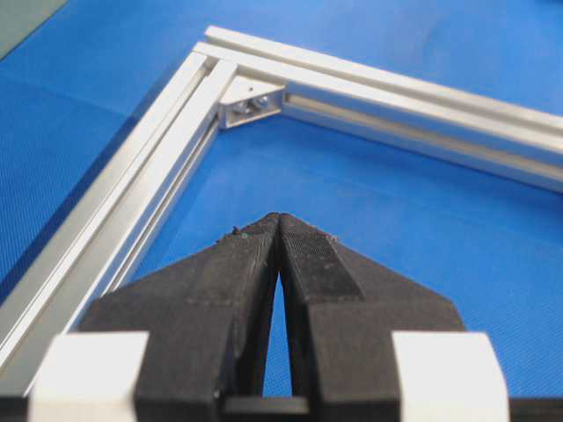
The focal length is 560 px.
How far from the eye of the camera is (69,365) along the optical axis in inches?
2.56

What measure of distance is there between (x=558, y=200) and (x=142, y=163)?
225 mm

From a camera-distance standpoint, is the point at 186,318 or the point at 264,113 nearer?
the point at 186,318

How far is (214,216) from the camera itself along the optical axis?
0.280 metres

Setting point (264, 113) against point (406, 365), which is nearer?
point (406, 365)

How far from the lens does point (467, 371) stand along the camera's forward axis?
0.064 metres

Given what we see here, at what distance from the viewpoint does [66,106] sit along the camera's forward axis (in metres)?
0.322

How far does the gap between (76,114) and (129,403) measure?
0.285m

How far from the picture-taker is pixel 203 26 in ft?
1.260

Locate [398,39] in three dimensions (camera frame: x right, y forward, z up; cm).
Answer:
(9.0, 39.3, 11.8)

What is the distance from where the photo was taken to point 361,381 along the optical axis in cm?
6.3

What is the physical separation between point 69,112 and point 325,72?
0.150m

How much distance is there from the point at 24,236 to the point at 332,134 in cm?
17.5

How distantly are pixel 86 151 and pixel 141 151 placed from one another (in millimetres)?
45

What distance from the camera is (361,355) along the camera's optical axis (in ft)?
0.218

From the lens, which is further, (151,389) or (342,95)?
(342,95)

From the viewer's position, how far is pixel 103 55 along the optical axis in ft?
1.164

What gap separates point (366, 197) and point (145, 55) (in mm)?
171

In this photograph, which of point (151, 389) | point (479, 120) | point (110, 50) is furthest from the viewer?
point (110, 50)

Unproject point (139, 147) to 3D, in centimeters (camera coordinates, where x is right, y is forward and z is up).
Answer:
(-6.4, 27.3, 2.9)

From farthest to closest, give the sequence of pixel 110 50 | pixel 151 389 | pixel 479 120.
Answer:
pixel 110 50 > pixel 479 120 > pixel 151 389

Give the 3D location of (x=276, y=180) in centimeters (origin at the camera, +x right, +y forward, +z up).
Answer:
(0.3, 29.9, 1.4)

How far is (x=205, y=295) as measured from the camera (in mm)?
81
